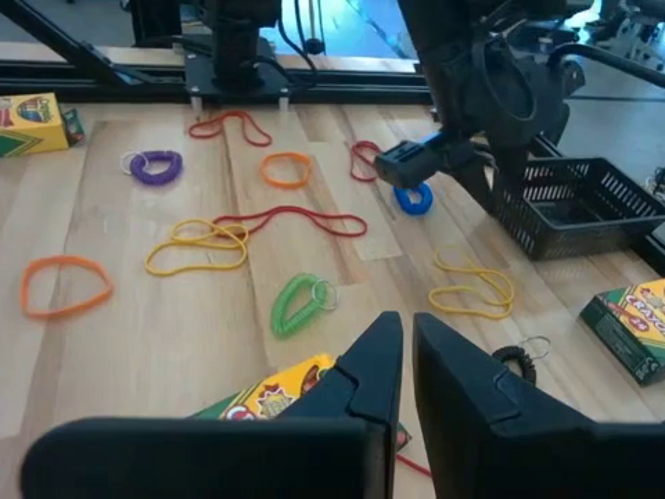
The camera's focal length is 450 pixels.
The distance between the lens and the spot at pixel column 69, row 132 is 47.7 cm.
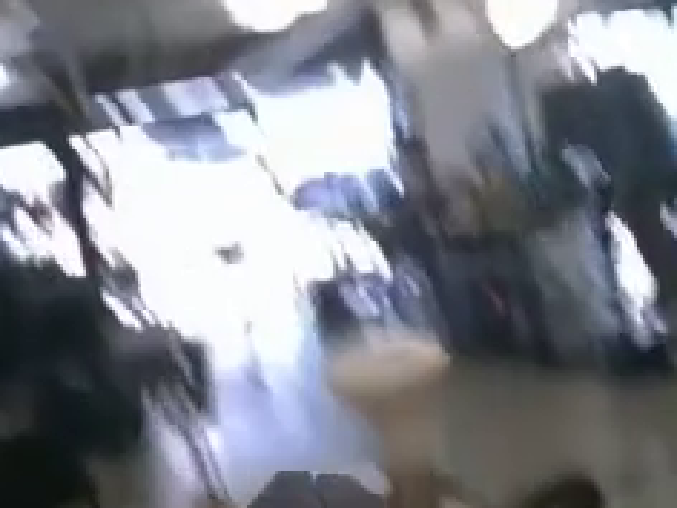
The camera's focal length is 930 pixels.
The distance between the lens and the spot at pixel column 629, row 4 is 438.2 cm.
